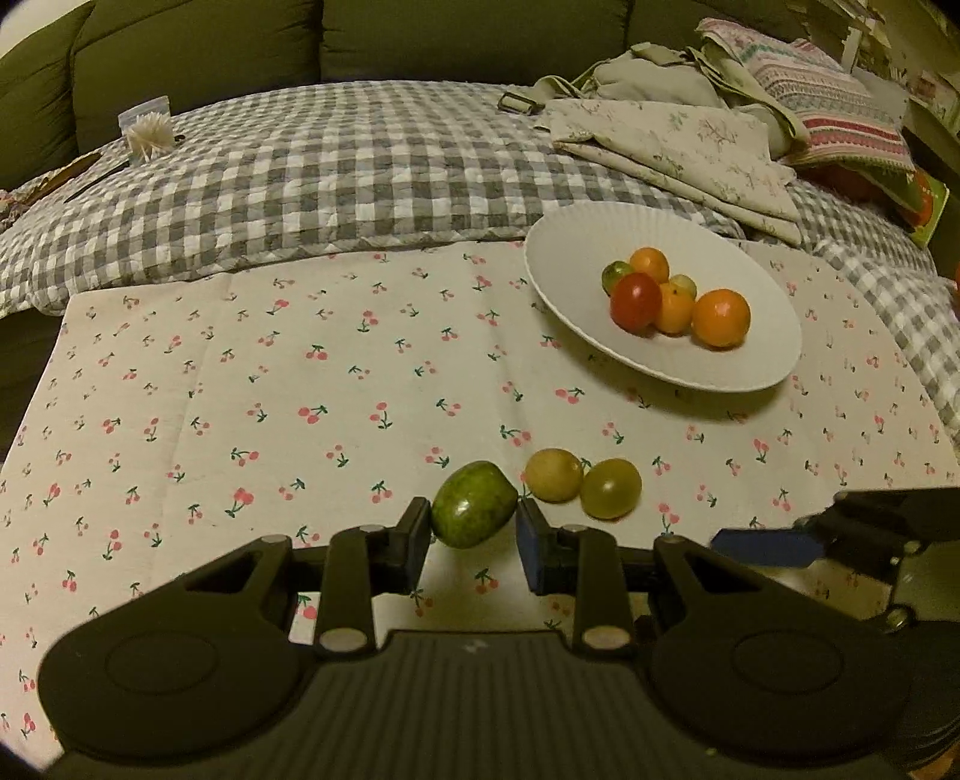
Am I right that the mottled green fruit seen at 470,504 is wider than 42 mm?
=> no
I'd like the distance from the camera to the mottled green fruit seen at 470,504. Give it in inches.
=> 5.6 in
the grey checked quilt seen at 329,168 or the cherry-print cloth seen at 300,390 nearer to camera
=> the cherry-print cloth
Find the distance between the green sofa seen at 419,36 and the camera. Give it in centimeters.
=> 58.2 cm
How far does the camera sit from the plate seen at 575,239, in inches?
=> 12.7 in
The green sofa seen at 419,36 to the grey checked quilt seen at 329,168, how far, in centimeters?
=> 51.1 cm
